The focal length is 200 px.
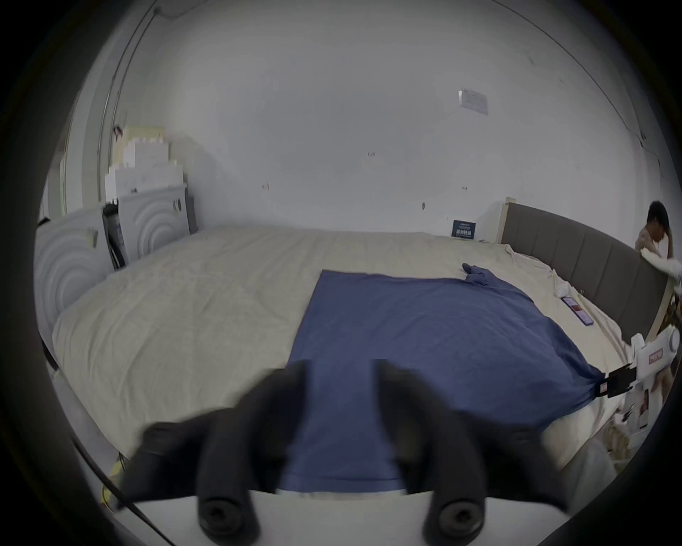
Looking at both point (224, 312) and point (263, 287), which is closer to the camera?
point (224, 312)

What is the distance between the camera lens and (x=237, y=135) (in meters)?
0.988

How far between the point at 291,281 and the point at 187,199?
4.259 feet

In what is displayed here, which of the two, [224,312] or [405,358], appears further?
[224,312]

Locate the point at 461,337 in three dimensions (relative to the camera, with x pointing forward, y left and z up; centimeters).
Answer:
(34.4, -24.0, -12.7)

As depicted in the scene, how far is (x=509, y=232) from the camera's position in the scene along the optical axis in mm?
953

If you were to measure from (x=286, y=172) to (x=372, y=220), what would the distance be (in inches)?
23.60

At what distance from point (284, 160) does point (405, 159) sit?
0.715 m

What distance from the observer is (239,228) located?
44.07 inches

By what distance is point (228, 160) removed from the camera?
106.1cm

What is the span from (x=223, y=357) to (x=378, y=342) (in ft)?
0.882

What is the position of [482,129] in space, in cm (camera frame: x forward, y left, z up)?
(85.7, -90.0, 92.6)

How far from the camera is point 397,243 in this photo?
91.2cm

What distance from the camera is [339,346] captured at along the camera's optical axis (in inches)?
12.93

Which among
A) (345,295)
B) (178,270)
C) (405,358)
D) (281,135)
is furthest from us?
(281,135)

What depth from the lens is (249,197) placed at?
3.812 ft

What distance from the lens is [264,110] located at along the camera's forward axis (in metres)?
0.920

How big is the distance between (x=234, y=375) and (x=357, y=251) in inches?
24.46

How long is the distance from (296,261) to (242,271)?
17.9 cm

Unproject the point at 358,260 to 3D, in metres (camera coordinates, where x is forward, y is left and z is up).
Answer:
(0.690, -0.058, 0.047)

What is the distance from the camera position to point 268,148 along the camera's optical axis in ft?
3.372

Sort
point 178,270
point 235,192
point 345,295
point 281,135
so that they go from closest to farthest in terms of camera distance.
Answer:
point 345,295, point 178,270, point 281,135, point 235,192

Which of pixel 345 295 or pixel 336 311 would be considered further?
pixel 345 295
